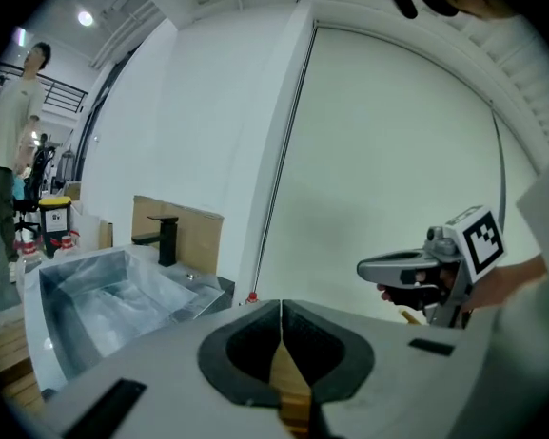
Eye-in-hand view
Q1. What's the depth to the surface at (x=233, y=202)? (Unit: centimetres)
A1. 47.3 centimetres.

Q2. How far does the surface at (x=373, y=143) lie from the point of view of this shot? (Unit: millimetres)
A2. 544 millimetres.

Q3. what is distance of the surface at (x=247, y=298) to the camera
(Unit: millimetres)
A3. 552 millimetres.

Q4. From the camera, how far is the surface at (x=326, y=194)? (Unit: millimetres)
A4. 583 millimetres.

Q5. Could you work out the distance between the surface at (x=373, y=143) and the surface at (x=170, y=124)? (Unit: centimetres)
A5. 98.1 centimetres.

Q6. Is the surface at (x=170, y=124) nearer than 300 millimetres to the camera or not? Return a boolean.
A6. False

